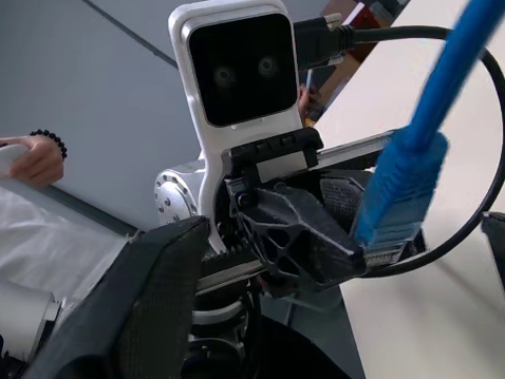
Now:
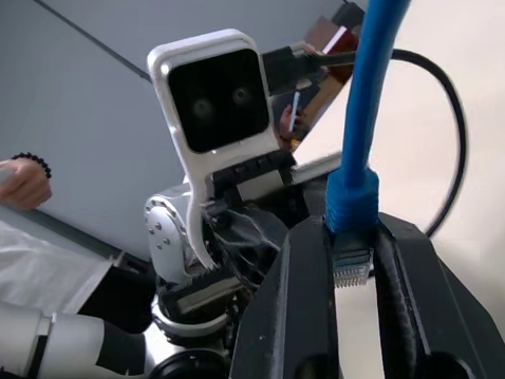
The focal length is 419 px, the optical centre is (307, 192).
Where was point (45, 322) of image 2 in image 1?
[54, 307]
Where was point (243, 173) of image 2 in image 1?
[265, 151]
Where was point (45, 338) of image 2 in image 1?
[52, 323]
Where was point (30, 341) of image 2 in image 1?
[36, 326]
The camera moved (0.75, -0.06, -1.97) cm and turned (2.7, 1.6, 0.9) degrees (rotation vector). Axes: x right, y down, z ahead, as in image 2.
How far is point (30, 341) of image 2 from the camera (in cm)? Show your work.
Match in image 1: (36, 326)
Lens distortion: too large to triangulate
Estimated depth ≈ 28.4 cm
